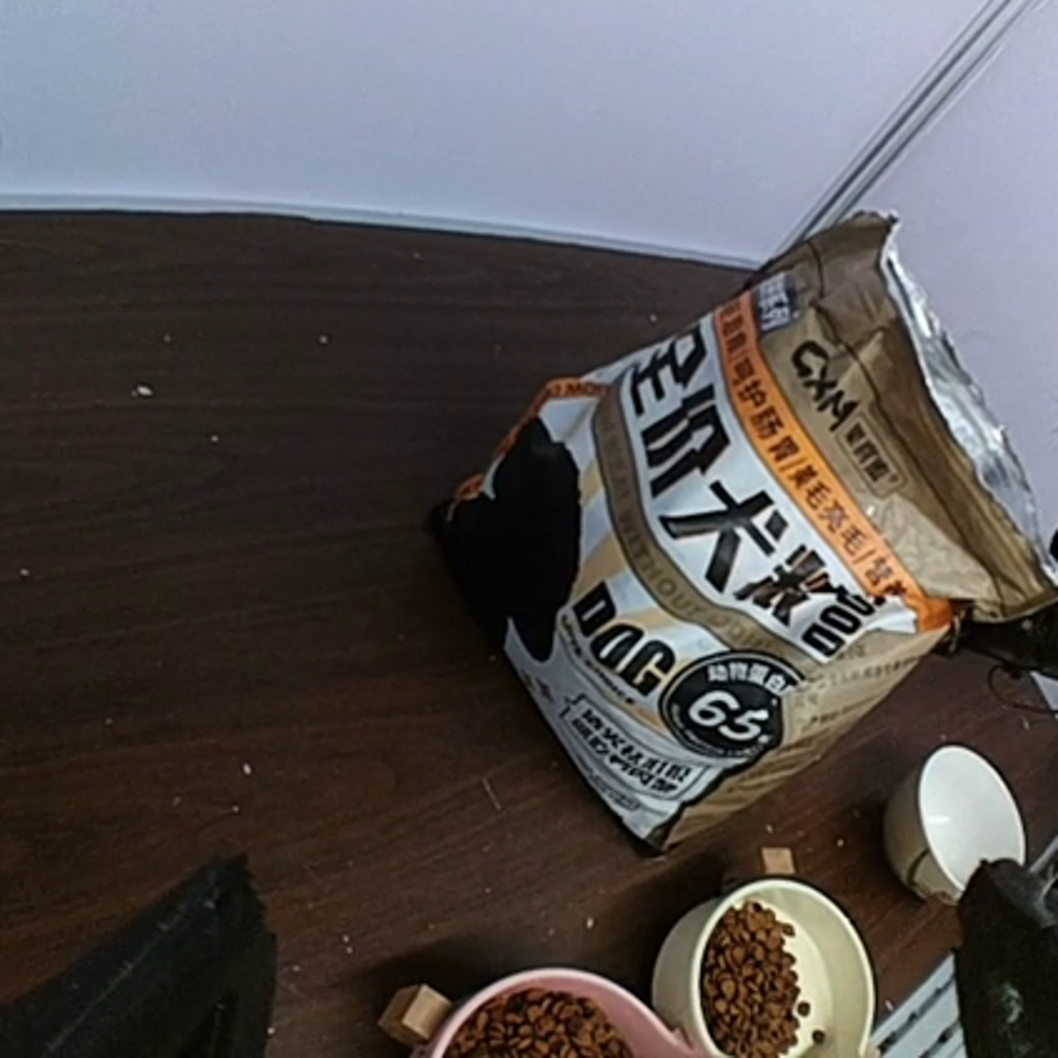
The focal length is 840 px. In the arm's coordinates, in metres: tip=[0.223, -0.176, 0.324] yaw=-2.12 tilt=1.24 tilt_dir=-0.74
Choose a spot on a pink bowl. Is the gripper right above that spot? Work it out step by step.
Pink bowl: at (631, 1019)
Going straight down, the gripper lands at: (255, 1035)
Gap right in the image ≈ 0.162 m
Gap up in the image ≈ 0.029 m
Image right, in the arm's axes = (cos(yaw), sin(yaw)) = (cos(-2.12), sin(-2.12)) = (-0.522, -0.853)
Image up, in the arm's axes = (-sin(yaw), cos(yaw)) = (0.853, -0.522)
Move = gap right × image right + gap up × image up = 0.162 × (-0.522, -0.853) + 0.029 × (0.853, -0.522) = (-0.060, -0.153) m
Goal = tip + move = (0.223, -0.176) + (-0.060, -0.153) = (0.163, -0.329) m
Distance to move = √((-0.060)² + (-0.153)²) = 0.164 m
Lined up (within 0.02 m)? 0.164 ≥ 0.02, so no
